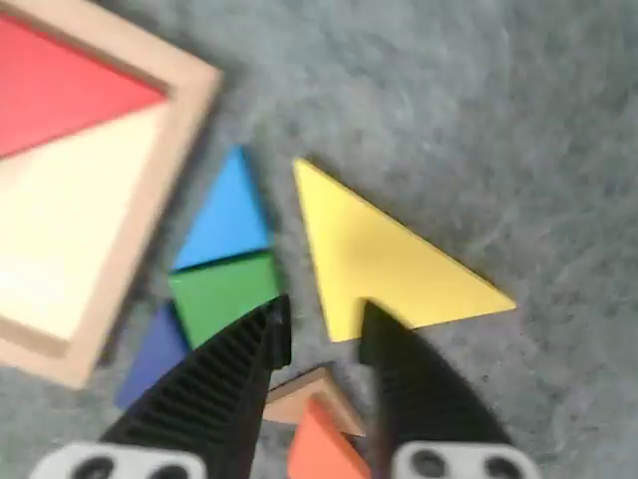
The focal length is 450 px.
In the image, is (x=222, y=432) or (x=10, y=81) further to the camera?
(x=10, y=81)

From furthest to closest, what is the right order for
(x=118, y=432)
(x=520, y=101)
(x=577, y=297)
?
(x=577, y=297)
(x=520, y=101)
(x=118, y=432)

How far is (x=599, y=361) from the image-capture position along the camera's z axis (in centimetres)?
18.0

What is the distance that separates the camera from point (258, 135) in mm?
149

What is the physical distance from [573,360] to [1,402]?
0.736 ft

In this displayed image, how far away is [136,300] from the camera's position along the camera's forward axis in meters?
0.16

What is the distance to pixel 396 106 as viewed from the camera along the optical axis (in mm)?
148

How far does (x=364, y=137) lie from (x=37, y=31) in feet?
0.33

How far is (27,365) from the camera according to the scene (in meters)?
0.16

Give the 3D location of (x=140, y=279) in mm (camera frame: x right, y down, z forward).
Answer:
(-67, 14, 161)

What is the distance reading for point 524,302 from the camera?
0.561 ft

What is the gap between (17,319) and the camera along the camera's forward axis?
0.523ft

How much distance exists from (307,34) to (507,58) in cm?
6.5

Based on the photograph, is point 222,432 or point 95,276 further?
point 95,276

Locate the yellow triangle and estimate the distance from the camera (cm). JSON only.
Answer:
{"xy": [379, 263], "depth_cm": 15.5}

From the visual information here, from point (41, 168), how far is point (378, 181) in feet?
0.36

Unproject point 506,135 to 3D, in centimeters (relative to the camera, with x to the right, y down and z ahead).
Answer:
(6.0, -3.5, 15.2)

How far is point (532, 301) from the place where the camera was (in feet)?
0.56
